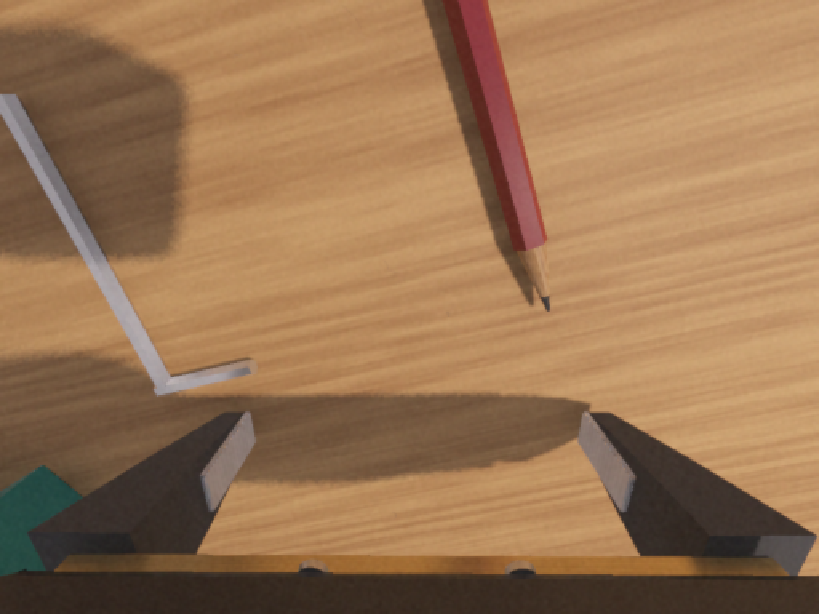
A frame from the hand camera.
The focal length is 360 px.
To be in line with the pencil, the fingertips should slide 18 millimetres to the right.
Along its own axes, the gripper should go toward the hex key by 81 millimetres to the left and 52 millimetres up.
Going by the hand-eye camera, the hand must shift toward the pencil up.
